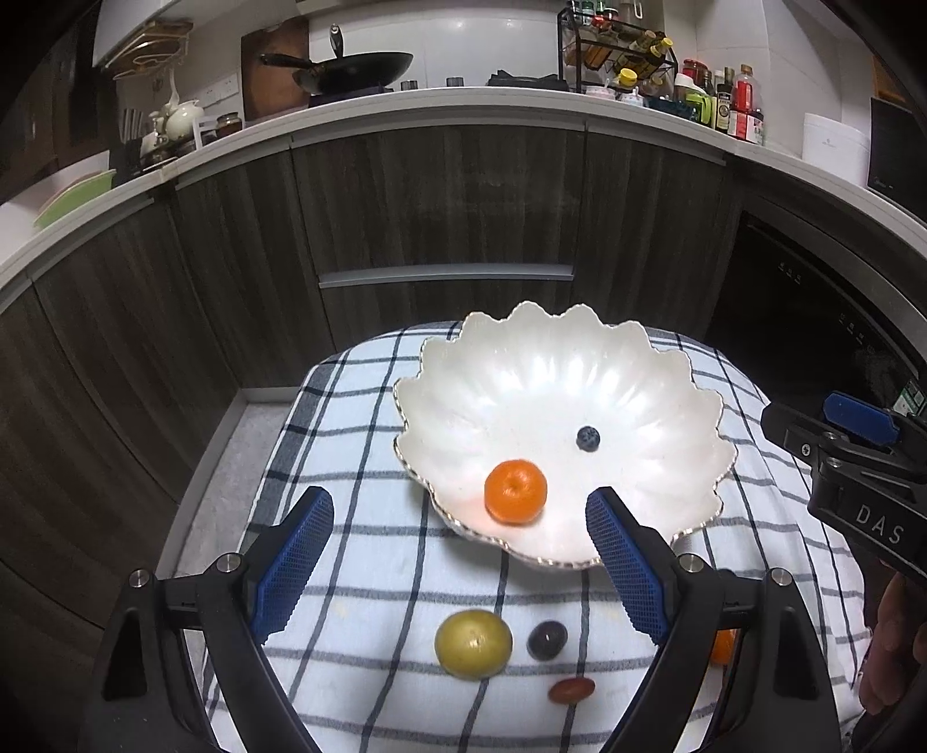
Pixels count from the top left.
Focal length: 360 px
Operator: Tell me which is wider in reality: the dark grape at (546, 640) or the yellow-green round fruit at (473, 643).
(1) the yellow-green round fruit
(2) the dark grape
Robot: (1)
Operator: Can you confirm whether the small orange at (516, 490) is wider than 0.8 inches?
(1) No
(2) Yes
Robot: (2)
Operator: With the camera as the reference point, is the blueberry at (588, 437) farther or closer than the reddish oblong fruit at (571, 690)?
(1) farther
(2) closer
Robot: (1)
